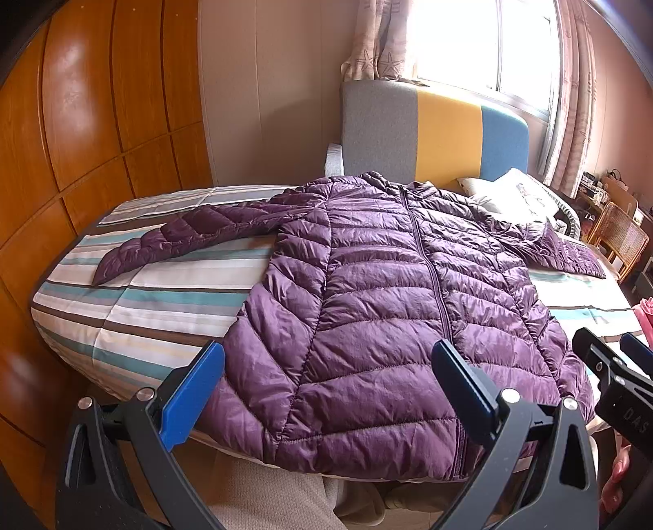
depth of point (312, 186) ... 491 mm
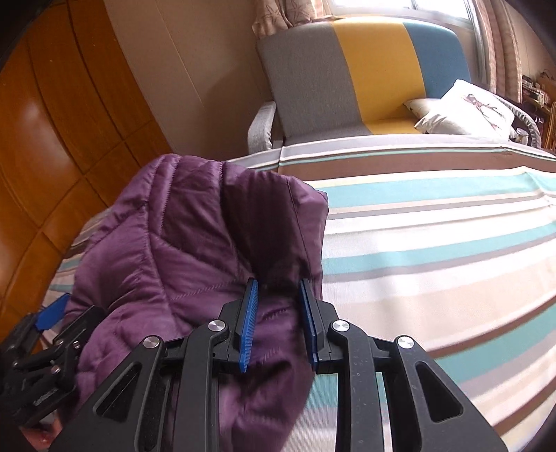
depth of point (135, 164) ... 1209 mm
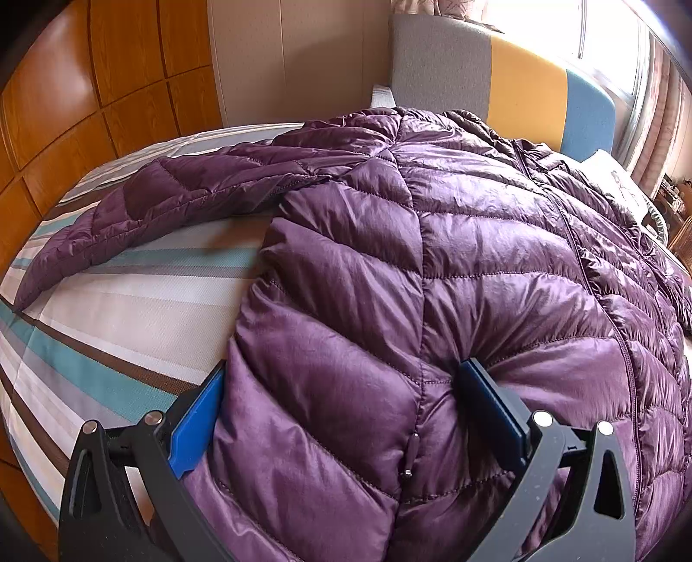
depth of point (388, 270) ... 117 mm
